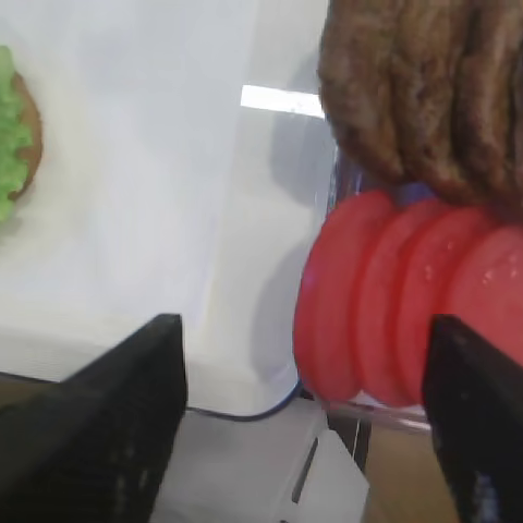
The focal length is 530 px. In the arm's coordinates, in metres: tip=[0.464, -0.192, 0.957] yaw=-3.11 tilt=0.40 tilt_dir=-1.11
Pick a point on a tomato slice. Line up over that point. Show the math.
Tomato slice: pixel (321, 315)
Going straight down, the gripper lands at: (331, 319)
Gap right in the image: about -0.003 m
Gap up in the image: about 0.002 m
Image right, in the arm's axes = (cos(yaw), sin(yaw)) = (cos(-3.11), sin(-3.11)) = (-1.000, -0.032)
Image up, in the arm's axes = (-sin(yaw), cos(yaw)) = (0.032, -1.000)
Move = gap right * image right + gap up * image up = -0.003 * (-1.000, -0.032) + 0.002 * (0.032, -1.000) = (0.003, -0.002) m
Goal = tip + move = (0.464, -0.192) + (0.003, -0.002) = (0.467, -0.194) m
Distance to move = sqrt(0.003^2 + (-0.002)^2) = 0.004 m
Already lined up (within 0.02 m)? 0.004 < 0.02, so yes
